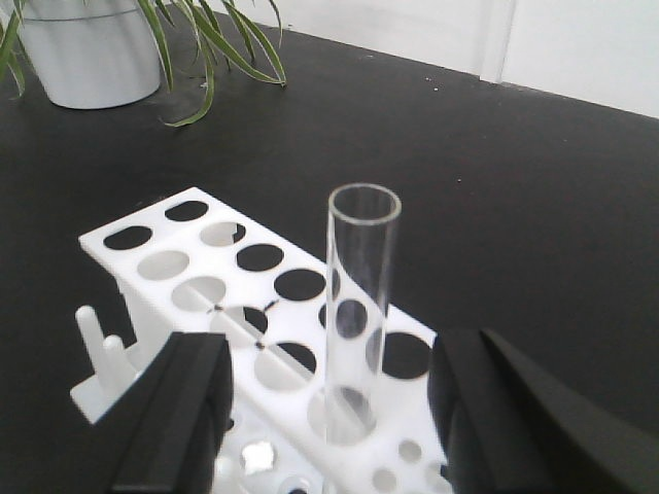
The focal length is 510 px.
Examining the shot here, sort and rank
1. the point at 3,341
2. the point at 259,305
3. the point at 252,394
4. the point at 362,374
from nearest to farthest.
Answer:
the point at 362,374 < the point at 252,394 < the point at 259,305 < the point at 3,341

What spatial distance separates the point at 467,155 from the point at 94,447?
1.638 feet

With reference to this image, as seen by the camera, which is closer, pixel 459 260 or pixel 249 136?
pixel 459 260

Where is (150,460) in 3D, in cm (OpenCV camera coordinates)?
(-2.6, 3.4, 7.5)

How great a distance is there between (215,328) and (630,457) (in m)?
0.166

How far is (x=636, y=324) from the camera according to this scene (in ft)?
1.117

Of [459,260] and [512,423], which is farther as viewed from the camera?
[459,260]

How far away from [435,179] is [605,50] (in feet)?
0.984

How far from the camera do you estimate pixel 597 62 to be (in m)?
0.616

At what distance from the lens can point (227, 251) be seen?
24.7cm

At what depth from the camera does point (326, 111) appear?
2.044 ft

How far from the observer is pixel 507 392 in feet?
0.303

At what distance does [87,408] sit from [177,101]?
450 mm

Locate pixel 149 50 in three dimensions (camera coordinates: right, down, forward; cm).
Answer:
(-22.0, -22.1, 62.5)

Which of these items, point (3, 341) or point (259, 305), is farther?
point (3, 341)

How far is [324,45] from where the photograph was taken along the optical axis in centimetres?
83.9

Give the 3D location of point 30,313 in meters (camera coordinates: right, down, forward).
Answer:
(-0.201, 0.055, 0.344)

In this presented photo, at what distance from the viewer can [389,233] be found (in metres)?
0.124

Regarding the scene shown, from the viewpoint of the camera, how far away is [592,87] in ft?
2.075

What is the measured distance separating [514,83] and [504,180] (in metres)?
0.265

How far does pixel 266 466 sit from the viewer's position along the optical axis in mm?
247

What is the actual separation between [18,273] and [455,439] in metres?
0.378

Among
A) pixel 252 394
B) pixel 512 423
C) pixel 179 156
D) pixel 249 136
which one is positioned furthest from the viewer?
pixel 249 136
